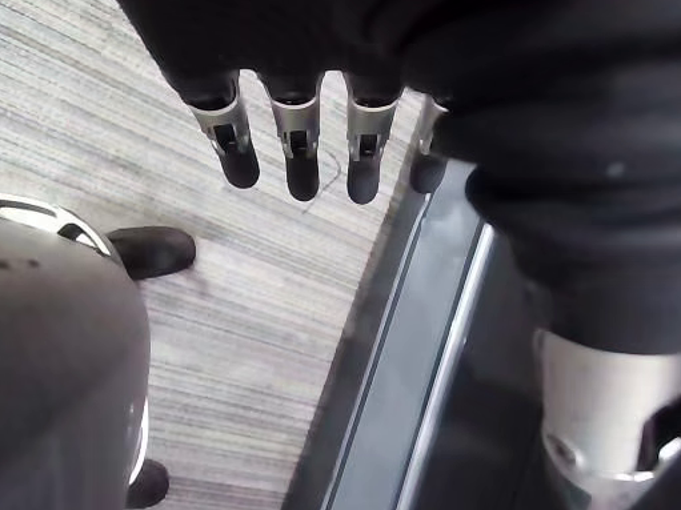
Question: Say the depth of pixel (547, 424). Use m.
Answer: 0.093

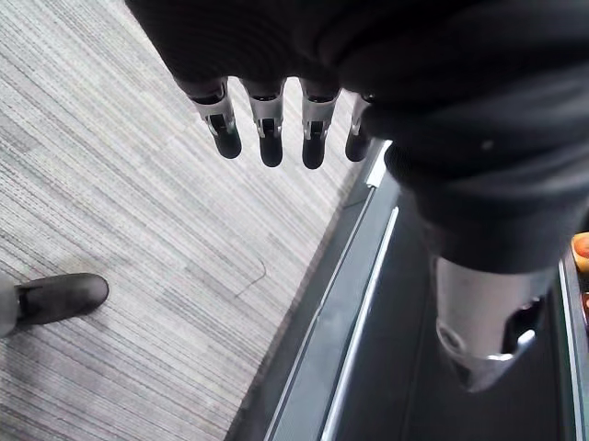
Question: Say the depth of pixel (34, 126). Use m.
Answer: 0.457

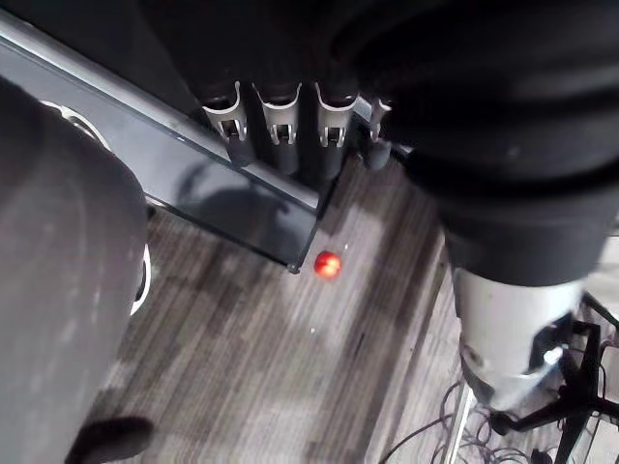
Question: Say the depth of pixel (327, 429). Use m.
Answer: 0.677

